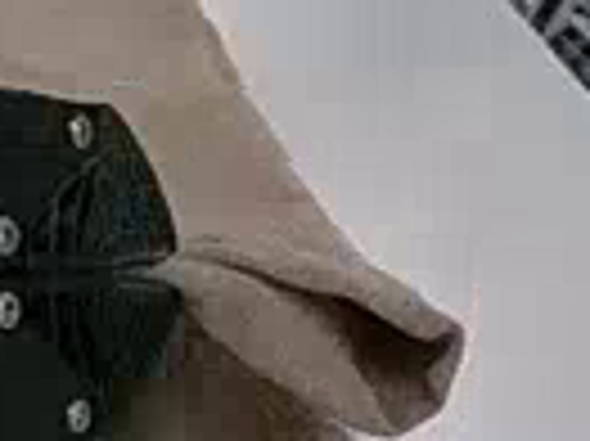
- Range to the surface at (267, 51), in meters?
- ~0.531 meters
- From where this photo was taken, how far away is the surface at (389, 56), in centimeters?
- ~61.0 centimeters
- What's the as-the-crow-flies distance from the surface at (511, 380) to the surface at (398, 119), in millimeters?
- ~200 millimeters
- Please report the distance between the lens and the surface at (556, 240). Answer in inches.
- ~20.0 inches
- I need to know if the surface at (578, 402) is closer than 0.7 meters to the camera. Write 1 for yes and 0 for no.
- 1
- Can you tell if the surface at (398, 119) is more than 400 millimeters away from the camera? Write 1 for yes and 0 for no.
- 1
